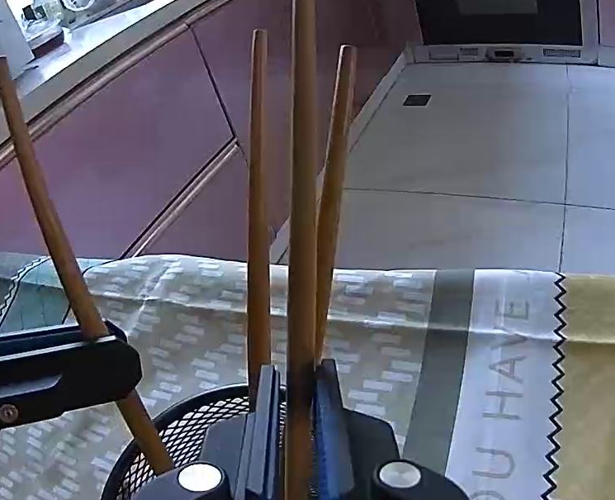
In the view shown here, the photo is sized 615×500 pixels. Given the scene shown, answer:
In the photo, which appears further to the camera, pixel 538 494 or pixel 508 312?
pixel 508 312

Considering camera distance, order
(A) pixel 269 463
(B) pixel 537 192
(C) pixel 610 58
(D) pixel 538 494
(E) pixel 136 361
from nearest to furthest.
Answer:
(A) pixel 269 463 < (E) pixel 136 361 < (D) pixel 538 494 < (B) pixel 537 192 < (C) pixel 610 58

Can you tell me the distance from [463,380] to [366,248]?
120.6 cm

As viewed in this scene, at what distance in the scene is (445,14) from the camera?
2.051 metres

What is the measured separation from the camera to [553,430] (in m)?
0.206

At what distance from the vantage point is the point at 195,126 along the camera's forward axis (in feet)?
3.502

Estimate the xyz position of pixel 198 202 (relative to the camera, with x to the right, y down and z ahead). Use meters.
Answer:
(-0.238, -0.105, 1.091)

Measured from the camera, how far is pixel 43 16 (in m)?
1.224

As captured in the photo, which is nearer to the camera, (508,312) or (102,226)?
(508,312)

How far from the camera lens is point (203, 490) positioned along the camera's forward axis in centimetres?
7.4

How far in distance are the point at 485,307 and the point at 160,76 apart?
0.886 m

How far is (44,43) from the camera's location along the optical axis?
0.994 metres

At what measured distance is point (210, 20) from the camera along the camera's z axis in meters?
1.067

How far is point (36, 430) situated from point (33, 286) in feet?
0.497

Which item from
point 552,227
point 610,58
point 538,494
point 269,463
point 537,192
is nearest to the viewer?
point 269,463

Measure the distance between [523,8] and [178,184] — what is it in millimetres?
1713

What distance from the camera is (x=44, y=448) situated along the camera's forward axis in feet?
0.909

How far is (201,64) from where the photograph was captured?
3.484 ft

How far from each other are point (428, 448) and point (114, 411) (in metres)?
0.190

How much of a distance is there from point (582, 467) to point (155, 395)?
240 millimetres

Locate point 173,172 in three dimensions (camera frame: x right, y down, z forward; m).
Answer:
(-0.278, -0.162, 1.024)

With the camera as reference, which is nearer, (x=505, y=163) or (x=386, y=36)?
(x=505, y=163)

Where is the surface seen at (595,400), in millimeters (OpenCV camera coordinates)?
(140, 72, 209)
